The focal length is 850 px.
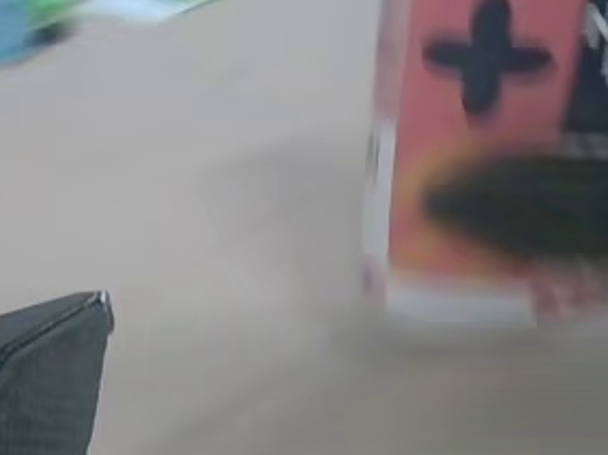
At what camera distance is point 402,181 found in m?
0.25

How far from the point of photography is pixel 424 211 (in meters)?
0.25

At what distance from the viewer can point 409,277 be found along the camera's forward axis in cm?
25.9

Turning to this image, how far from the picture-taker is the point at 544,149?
23.8 cm

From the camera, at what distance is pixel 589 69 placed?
9.11 inches

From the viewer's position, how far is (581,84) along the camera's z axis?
9.16 inches

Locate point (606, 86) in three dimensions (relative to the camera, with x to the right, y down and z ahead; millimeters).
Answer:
(84, -39, 233)

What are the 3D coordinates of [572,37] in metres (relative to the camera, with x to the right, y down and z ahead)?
(0.072, -0.051, 0.228)

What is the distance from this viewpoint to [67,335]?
8.8cm

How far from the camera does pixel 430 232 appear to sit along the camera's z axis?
25.2 centimetres

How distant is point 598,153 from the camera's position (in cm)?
23.8
